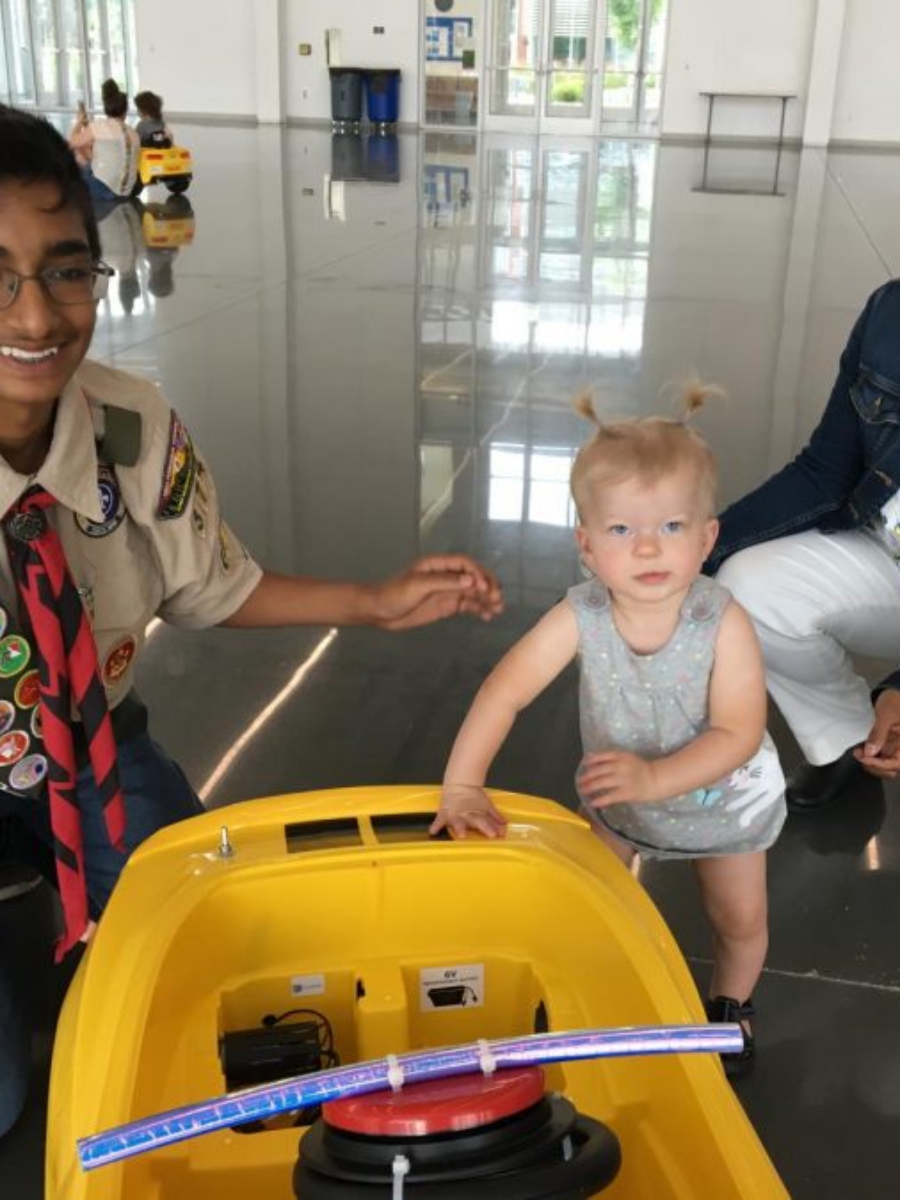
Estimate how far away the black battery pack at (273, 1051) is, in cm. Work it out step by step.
Edge pixels: (220, 1065), (324, 1041)
Physical span: about 10.2 cm
Apparent span = sqrt((324 - 220)^2 + (1065 - 1041)^2) = 107 px
Focal length: about 1240 px
Depth = focal length * physical span / apparent span = 1240 * 10.2 / 107 = 118.2 cm
